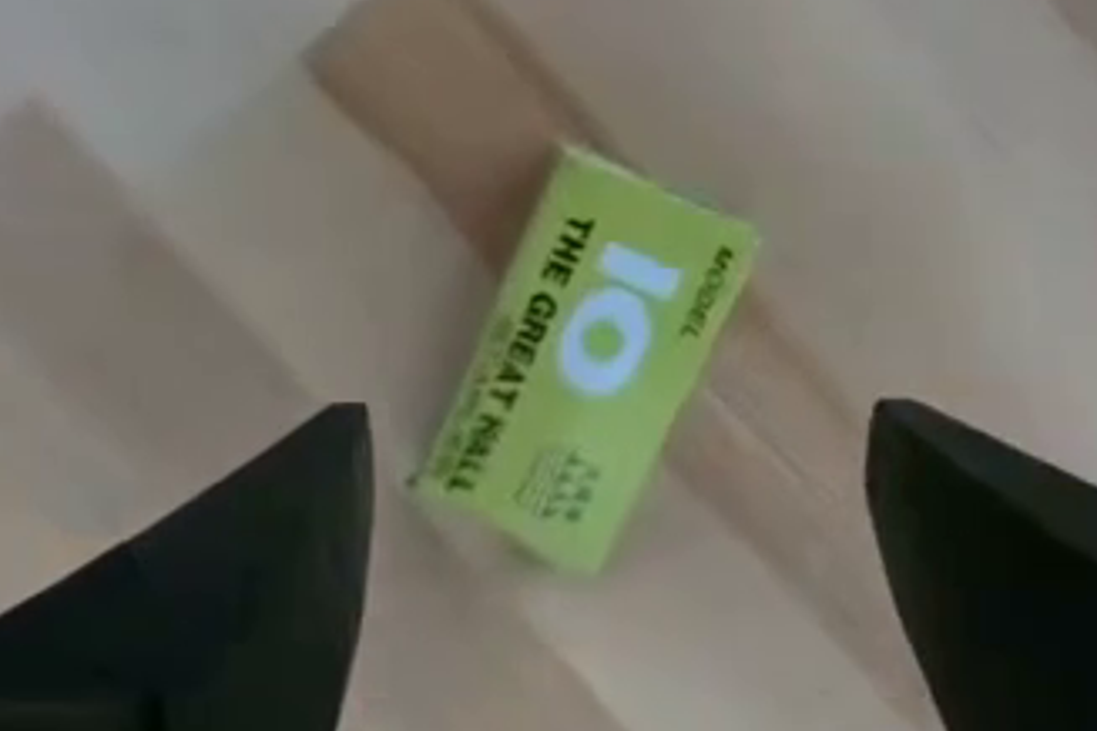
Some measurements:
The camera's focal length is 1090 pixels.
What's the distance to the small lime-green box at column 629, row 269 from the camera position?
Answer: Approx. 6in
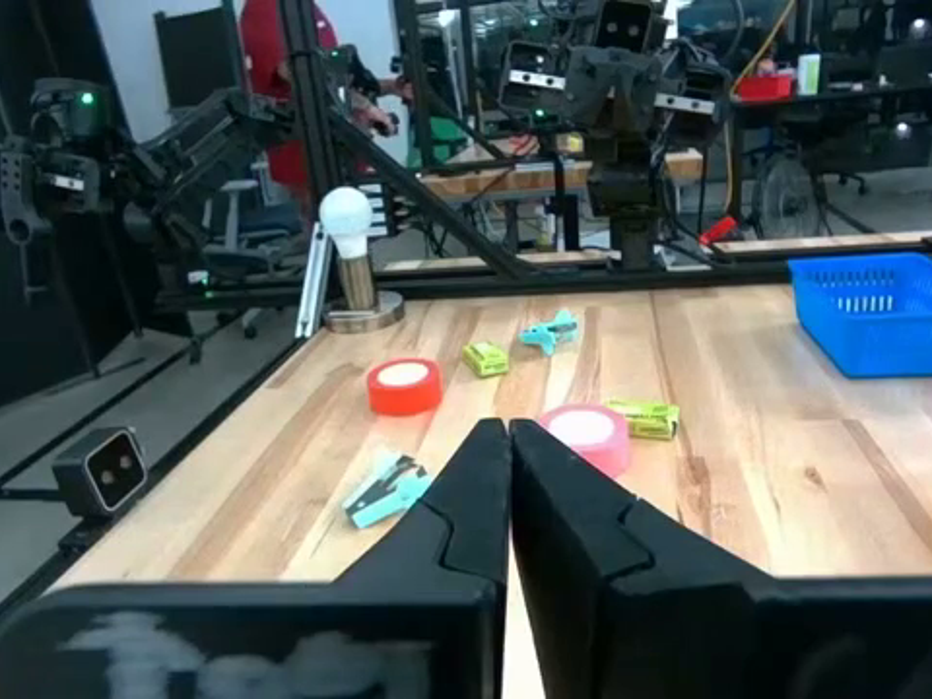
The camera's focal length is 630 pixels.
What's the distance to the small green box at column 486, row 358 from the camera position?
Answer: Approx. 22in
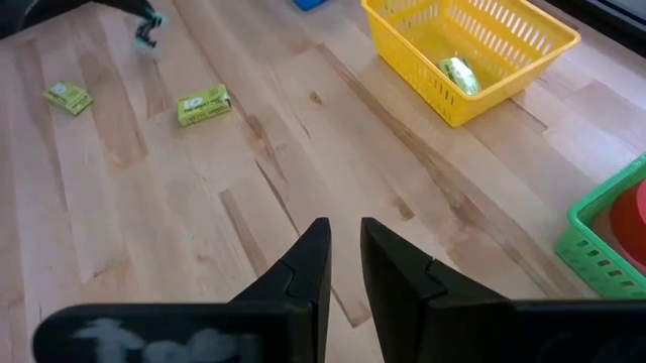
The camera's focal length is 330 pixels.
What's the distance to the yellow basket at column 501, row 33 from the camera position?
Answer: Approx. 12in
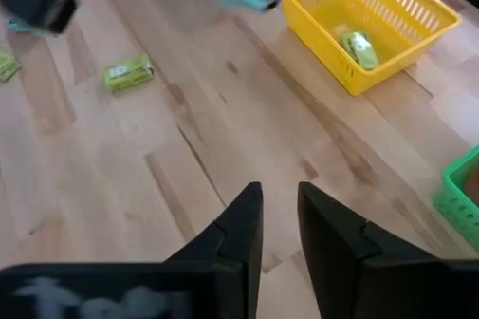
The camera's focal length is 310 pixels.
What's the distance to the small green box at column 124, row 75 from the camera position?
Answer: Approx. 13in
